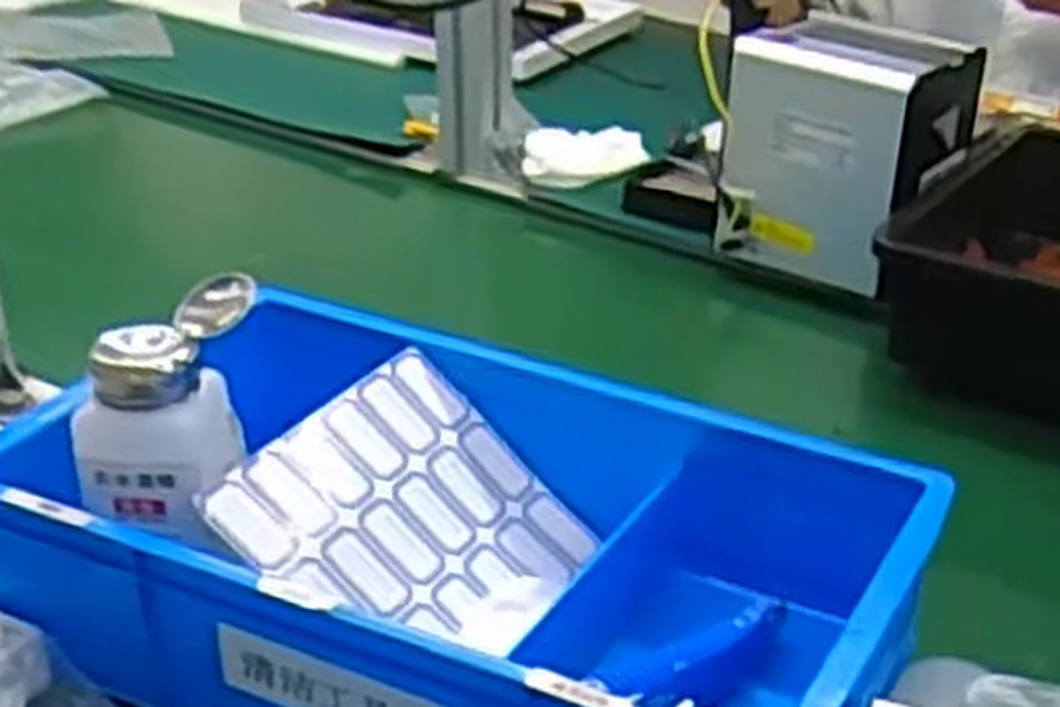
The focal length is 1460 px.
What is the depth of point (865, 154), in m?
0.902
